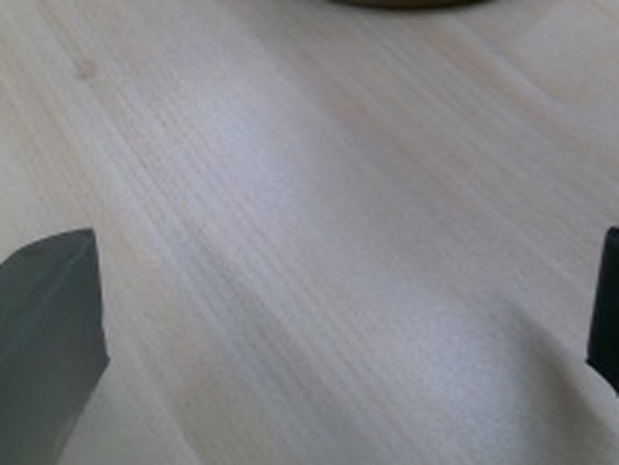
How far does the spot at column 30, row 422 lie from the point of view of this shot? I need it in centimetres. That's 6.8 centimetres.
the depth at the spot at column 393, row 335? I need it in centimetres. Its depth is about 11.7 centimetres.
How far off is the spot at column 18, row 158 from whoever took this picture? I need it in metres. About 0.140 metres.
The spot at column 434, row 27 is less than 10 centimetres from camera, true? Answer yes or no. No.
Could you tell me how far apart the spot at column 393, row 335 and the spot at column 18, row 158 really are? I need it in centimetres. The distance is about 9.1 centimetres.
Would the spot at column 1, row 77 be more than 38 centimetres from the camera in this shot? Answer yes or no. No.
